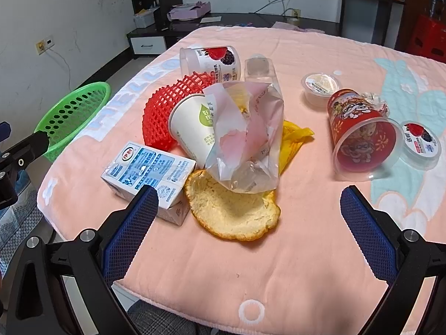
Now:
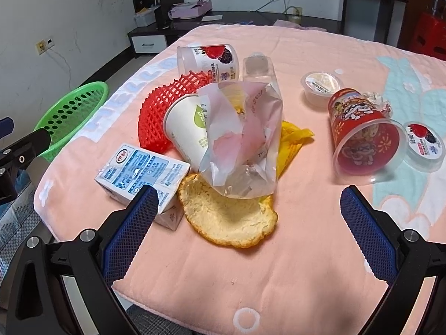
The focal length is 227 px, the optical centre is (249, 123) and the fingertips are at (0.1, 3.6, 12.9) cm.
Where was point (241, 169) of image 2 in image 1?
[246, 165]
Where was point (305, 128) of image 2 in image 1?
[305, 128]
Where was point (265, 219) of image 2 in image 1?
[269, 214]
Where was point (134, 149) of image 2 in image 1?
[139, 147]
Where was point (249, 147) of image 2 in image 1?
[252, 145]
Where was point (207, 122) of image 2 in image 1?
[214, 119]
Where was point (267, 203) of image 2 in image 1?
[270, 198]
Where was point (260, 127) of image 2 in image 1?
[263, 126]
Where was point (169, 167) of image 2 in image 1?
[175, 164]
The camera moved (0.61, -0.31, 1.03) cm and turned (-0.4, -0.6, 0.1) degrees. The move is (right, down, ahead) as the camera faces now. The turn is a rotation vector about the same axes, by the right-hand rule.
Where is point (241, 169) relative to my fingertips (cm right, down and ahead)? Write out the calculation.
Match in image 1: (246, 165)
Lens distortion: small
With the camera's turn undone = (246, 165) rotated by (0.4, 0.6, -0.1) degrees = (248, 163)
Parallax in x = 248 - 241 = 7 px, too small to triangulate
Depth ~ 19.3 cm
Right of the camera = (x - centre x) * depth / focal length = (241 - 249) * 19.3 / 227 = -0.7 cm
Down from the camera = (y - centre y) * depth / focal length = (169 - 123) * 19.3 / 227 = 3.9 cm
From the fingertips = (right, down, depth) - fingertips = (-0.7, 3.9, 19.3) - (0.1, 3.6, 12.9) = (-0.8, 0.3, 6.4) cm
Would the fingertips close on that exact spot? no
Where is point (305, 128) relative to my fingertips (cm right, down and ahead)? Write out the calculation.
Match in image 1: (305, 128)
Lens distortion: small
With the camera's turn undone = (305, 128) rotated by (0.4, 0.6, -0.1) degrees = (308, 126)
Parallax in x = 308 - 305 = 3 px, too small to triangulate
Depth ~ 30.3 cm
Right of the camera ~ 7.7 cm
Down from the camera ~ 0.8 cm
From the fingertips = (right, down, depth) - fingertips = (7.7, 0.8, 30.3) - (0.1, 3.6, 12.9) = (7.6, -2.8, 17.4) cm
Would the fingertips close on that exact spot? no
